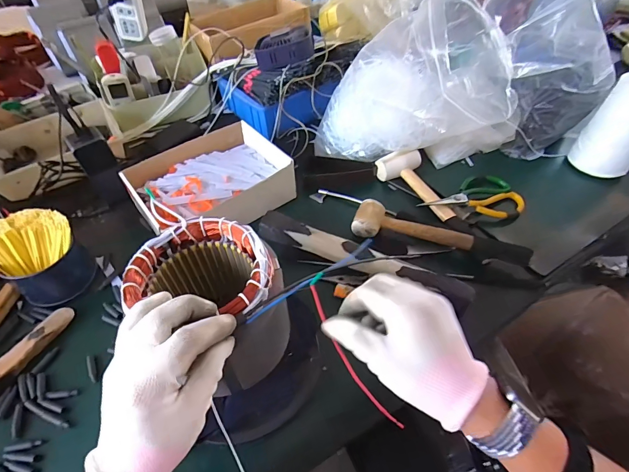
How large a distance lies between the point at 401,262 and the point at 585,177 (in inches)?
17.90

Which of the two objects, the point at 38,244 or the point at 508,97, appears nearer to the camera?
the point at 38,244

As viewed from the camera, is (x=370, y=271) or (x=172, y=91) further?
(x=172, y=91)

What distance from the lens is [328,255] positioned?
0.529 metres

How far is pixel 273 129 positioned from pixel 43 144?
50.2cm

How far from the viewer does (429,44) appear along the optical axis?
50.1 cm

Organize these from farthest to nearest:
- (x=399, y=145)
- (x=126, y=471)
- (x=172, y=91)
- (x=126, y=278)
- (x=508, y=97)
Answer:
1. (x=172, y=91)
2. (x=399, y=145)
3. (x=508, y=97)
4. (x=126, y=278)
5. (x=126, y=471)

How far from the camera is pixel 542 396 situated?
1045 millimetres

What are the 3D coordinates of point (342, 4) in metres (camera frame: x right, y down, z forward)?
(0.068, -0.561, 0.879)

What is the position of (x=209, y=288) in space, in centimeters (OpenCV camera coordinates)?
(-13.3, 6.7, 45.2)

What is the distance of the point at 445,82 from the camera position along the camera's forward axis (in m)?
0.478

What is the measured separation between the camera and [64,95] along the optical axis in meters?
0.842

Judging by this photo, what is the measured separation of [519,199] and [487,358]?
418 mm

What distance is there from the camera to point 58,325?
19.29 inches

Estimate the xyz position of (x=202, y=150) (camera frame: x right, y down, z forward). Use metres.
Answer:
(-0.210, -0.160, 0.671)

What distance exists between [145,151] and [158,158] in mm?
150

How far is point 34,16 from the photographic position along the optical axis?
0.885m

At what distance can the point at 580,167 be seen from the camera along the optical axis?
0.697 metres

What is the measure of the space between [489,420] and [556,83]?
66.7 cm

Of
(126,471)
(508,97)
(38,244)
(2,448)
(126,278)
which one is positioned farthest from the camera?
(508,97)

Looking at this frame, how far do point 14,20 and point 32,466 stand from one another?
153.7 centimetres

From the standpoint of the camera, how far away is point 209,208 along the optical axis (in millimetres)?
575

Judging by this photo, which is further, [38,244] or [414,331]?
[38,244]
